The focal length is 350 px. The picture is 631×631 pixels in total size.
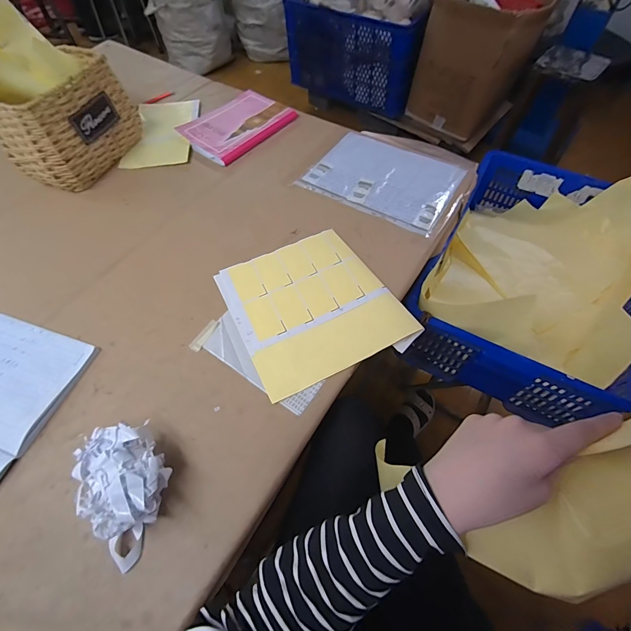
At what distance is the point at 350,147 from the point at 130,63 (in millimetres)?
709

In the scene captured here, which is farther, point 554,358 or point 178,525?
point 554,358

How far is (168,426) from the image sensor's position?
1.600 ft

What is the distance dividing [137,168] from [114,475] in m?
0.65

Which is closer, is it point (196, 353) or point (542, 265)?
point (196, 353)

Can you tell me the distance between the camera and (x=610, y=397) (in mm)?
565

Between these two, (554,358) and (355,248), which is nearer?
(355,248)

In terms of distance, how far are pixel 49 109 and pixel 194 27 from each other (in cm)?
211.6

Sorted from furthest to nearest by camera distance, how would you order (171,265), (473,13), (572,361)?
(473,13)
(572,361)
(171,265)

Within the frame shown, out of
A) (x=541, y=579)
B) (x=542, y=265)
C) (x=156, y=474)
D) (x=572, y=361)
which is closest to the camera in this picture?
(x=541, y=579)

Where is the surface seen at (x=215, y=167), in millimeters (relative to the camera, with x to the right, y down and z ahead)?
(-217, -321, 765)

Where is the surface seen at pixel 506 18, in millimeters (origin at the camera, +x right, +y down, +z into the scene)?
(761, -1183, 1405)

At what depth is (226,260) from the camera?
2.112 ft

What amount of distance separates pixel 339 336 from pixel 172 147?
0.60m

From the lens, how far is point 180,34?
7.178ft

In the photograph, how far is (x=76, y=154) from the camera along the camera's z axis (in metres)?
0.69

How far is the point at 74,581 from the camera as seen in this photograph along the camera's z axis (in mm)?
399

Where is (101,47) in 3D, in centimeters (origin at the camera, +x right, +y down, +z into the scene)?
(-62.0, -77.6, 102.0)

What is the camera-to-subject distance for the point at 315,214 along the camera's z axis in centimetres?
70.1

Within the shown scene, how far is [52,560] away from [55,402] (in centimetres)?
19.6

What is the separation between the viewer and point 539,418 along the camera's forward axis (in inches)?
28.03

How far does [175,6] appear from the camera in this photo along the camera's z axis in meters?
2.08

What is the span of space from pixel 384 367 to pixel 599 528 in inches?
37.34
